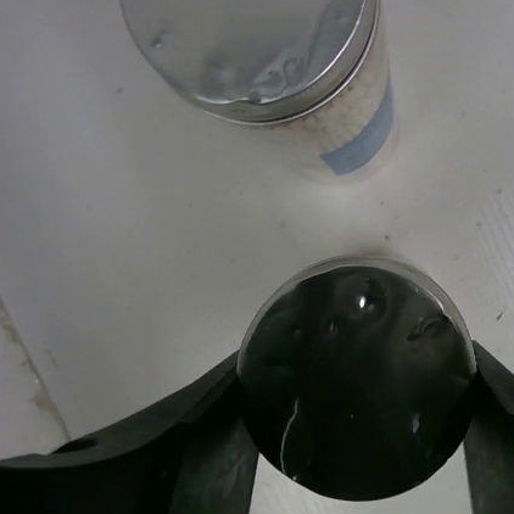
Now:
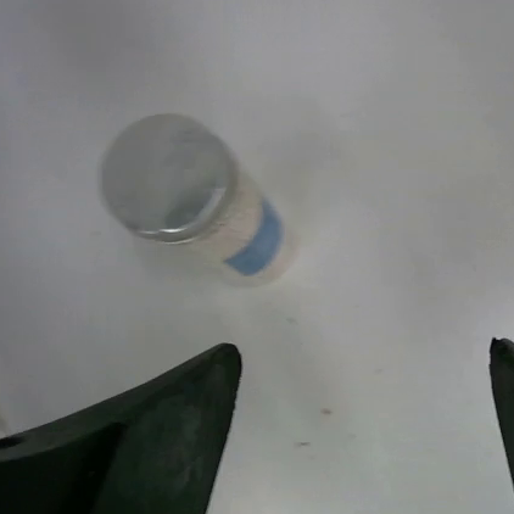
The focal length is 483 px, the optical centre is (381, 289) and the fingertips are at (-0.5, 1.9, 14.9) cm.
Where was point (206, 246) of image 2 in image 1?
[302, 136]
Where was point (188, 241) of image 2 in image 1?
[273, 124]
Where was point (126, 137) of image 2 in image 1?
out of view
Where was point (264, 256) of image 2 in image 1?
[369, 152]
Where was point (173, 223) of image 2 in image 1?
[253, 89]
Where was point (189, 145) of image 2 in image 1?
out of view
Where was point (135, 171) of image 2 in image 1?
out of view
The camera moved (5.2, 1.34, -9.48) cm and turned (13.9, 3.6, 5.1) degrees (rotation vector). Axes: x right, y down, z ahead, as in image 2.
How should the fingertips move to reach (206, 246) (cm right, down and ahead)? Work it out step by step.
Match in image 1: (302, 136)
Lens distortion: small
Without the rotation = (302, 136) rotated by (-13.9, -3.6, -5.1) degrees = (267, 265)
Disparity in x = 267 − 206 = 61 px
Pixels from centre = 267 − 381 = -114 px
Depth = (focal length × move right − pixels from centre × move ahead) ÷ disparity = (483 × 5.2 − (-114) × (-9.48)) ÷ 61 = (2511.6 − 1080.72) ÷ 61 = 1430.88 ÷ 61 = 23.5 cm
Right of the camera = (x − centre x) × depth ÷ focal length = (206 − 381) × 23.5 ÷ 483 = -8.5 cm
Down from the camera = (y − centre y) × depth ÷ focal length = (246 − 289) × 23.5 ÷ 483 = -2.1 cm
Offset = (right, down, depth) − fingertips = (-8.5, -2.1, 23.5) − (-0.5, 1.9, 14.9) = (-8.0, -4.0, 8.6) cm
Would the fingertips close on that exact spot? no
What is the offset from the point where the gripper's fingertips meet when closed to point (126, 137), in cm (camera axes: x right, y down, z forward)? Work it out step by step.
Match in image 1: out of view, so can't triangulate
Estimated depth ≈ 21.5 cm
Right of the camera ≈ -11.5 cm
Down from the camera ≈ -6.9 cm
Offset = (right, down, depth) − fingertips = (-11.5, -6.9, 21.5) − (-0.5, 1.9, 14.9) = (-11.0, -8.8, 6.6) cm
Would the fingertips close on that exact spot? no
